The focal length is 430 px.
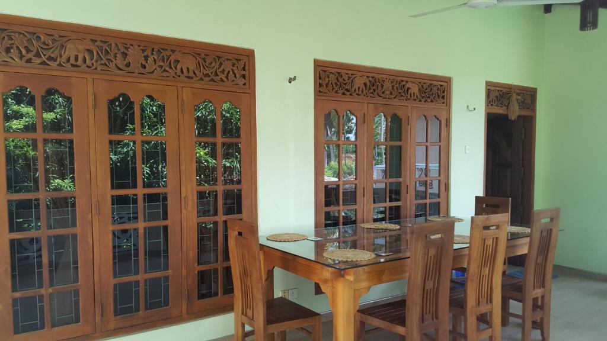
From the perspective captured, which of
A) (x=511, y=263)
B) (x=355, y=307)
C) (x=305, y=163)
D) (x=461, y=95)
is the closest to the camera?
(x=355, y=307)

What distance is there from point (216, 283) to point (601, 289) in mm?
4165

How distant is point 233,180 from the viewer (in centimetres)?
348

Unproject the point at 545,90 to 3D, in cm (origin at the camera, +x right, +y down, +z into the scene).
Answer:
(317, -104, 557)

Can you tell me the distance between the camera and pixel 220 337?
3.36 metres

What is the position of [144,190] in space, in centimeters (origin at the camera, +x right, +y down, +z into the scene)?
(-115, 14, 308)

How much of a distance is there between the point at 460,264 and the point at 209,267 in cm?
189

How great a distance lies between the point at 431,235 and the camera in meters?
2.58

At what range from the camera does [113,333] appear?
2.97 metres

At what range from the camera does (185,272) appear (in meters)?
3.23

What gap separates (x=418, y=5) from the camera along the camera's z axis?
14.6 feet

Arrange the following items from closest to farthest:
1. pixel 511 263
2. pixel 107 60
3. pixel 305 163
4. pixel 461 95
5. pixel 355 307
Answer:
1. pixel 355 307
2. pixel 107 60
3. pixel 305 163
4. pixel 461 95
5. pixel 511 263

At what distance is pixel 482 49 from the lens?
16.4 ft

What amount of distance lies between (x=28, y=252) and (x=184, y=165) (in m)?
1.14

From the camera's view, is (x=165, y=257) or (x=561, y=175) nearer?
(x=165, y=257)

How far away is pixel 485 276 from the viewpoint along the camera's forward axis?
2.87 m

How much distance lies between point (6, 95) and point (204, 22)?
4.66ft

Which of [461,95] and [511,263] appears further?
[511,263]

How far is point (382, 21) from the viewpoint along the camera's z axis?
13.8ft

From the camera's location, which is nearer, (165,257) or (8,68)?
(8,68)

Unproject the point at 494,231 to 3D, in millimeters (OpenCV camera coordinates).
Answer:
(1266, 408, 2826)

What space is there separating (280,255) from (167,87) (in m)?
1.49

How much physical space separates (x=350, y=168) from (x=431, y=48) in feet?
5.46
